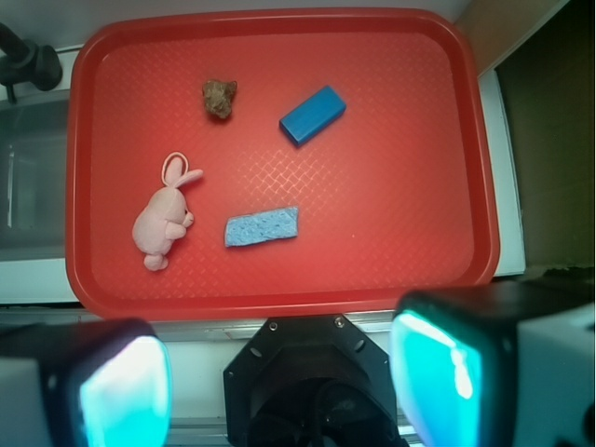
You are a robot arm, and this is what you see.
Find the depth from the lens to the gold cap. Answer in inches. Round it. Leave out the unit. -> not in view
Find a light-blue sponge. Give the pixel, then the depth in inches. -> x=262, y=226, 11 inches
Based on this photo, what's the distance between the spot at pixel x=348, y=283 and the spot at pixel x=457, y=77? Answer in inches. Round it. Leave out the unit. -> 9
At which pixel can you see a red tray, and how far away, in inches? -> x=411, y=234, 12 inches
